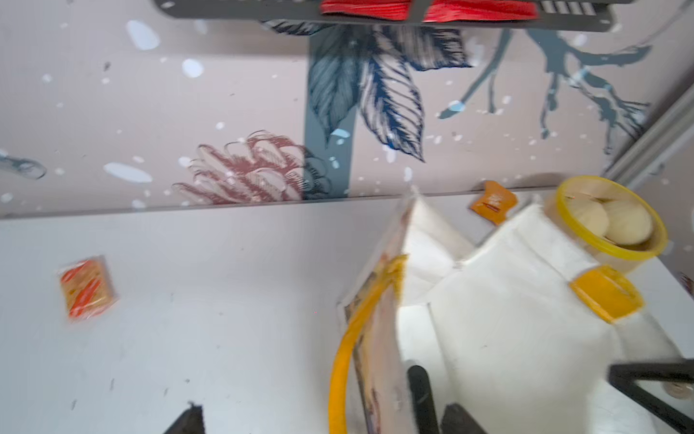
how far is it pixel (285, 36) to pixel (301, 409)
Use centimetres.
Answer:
43.3 cm
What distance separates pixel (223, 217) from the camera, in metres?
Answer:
0.522 m
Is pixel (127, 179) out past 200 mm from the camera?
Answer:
Yes
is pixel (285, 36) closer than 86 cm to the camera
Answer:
Yes
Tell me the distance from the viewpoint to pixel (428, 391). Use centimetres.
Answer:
38.6 cm
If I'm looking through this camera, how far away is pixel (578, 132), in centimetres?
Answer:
66.7 cm
